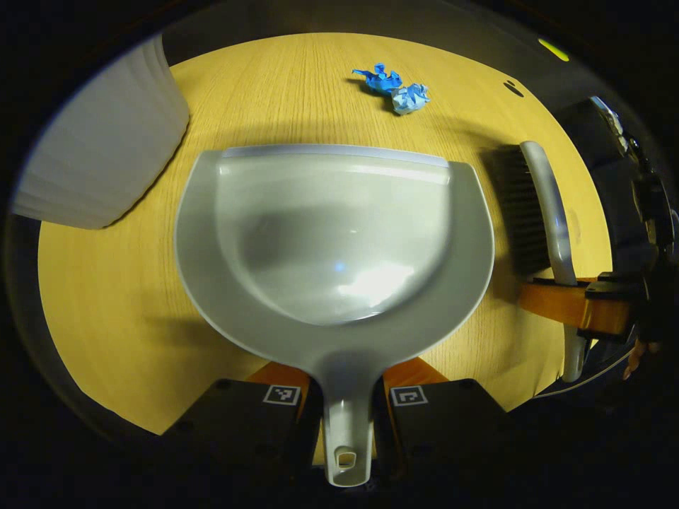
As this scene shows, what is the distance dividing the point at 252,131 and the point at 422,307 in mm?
223

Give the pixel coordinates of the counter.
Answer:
(105,297)

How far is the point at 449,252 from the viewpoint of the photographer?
0.507 ft

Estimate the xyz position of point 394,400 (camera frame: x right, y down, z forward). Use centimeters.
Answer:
(2.0, 6.2, 6.7)

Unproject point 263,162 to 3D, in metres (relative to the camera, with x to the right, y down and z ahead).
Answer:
(-0.057, -0.078, 0.150)

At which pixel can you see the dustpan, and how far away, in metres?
(335, 240), 0.157 metres

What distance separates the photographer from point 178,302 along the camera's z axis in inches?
5.90

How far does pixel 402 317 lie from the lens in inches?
5.39

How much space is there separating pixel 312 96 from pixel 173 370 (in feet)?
1.105

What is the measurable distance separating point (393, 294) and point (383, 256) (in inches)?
1.23

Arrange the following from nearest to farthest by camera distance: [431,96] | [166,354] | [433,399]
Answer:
[433,399]
[166,354]
[431,96]

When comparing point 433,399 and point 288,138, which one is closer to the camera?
point 433,399

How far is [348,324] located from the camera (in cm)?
14.2

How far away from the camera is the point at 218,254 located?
0.462 ft

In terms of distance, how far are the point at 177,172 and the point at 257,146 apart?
0.093 metres

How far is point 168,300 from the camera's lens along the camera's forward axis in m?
0.149

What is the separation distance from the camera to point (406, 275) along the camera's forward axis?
155mm

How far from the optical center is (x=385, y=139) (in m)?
0.186
